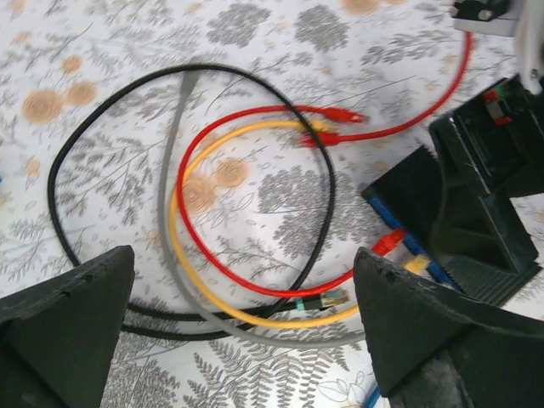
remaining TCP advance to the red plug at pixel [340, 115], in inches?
approximately 8.5 inches
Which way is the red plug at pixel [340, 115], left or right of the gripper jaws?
right
